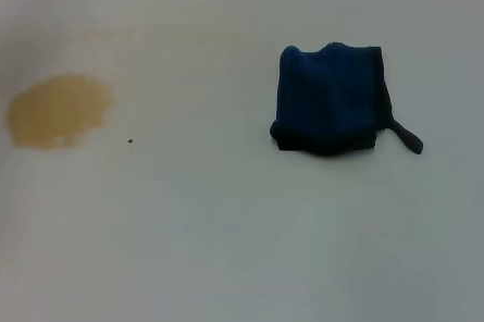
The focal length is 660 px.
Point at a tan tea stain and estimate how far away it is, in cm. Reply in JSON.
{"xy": [52, 114], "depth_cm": 61.3}
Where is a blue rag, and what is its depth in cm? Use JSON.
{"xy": [333, 109], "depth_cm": 57.8}
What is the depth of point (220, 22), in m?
0.679
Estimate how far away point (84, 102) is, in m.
0.621
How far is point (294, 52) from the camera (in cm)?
61.6
